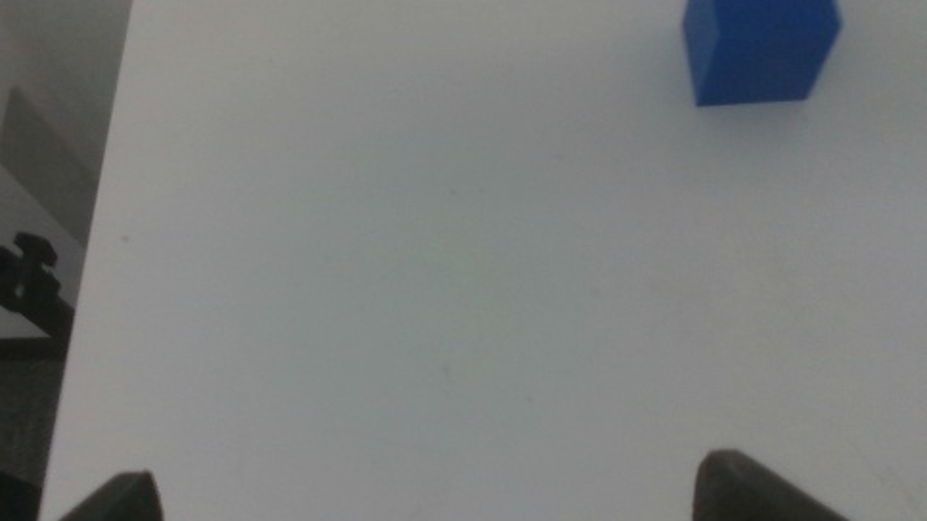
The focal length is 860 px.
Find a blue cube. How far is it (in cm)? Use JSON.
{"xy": [761, 29], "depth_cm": 36.0}
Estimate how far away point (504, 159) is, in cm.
41.1
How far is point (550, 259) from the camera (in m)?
0.387
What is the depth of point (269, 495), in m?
0.359
